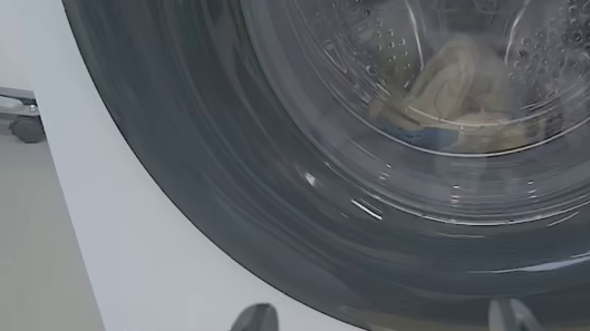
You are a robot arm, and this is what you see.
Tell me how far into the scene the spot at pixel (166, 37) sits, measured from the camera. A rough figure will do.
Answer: Looks like 31 centimetres.
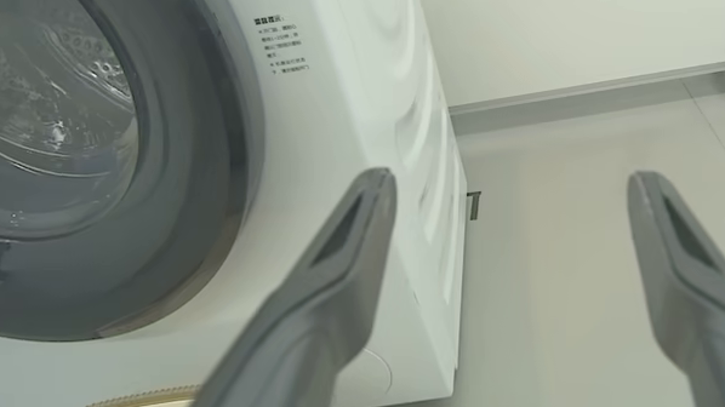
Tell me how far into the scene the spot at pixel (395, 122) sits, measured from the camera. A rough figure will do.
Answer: Looks like 57 centimetres.
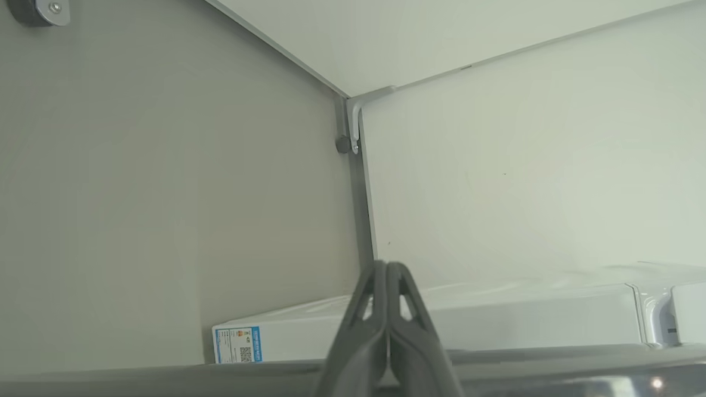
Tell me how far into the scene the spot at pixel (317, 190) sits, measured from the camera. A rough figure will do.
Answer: Looks like 91 centimetres.
